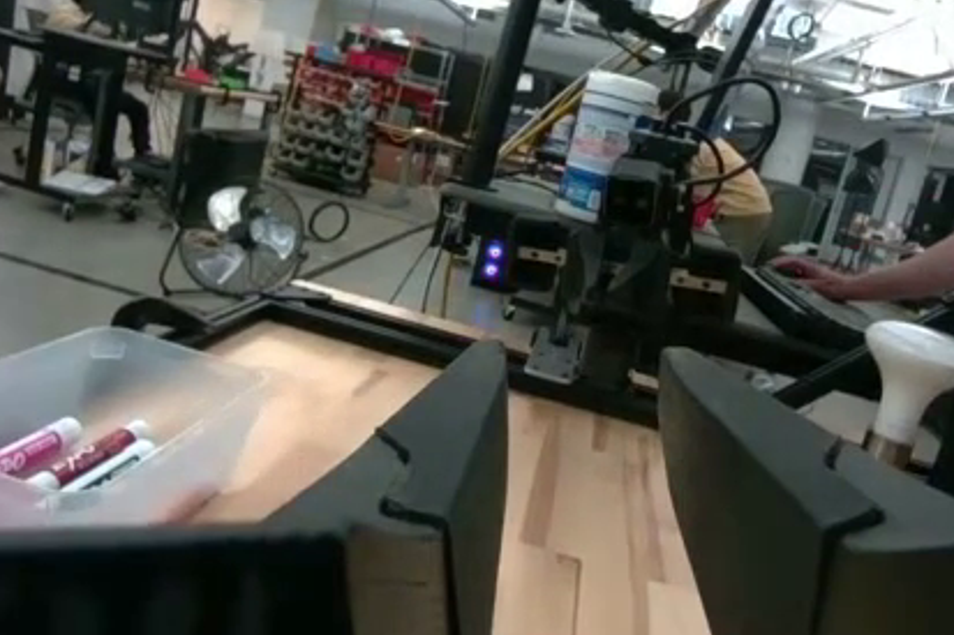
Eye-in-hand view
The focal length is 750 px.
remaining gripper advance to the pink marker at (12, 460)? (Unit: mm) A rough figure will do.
approx. 187 millimeters
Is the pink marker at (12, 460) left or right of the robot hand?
left
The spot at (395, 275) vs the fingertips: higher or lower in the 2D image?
higher
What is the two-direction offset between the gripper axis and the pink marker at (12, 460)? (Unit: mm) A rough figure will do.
left 244 millimeters, down 152 millimeters
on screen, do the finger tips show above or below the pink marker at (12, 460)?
above
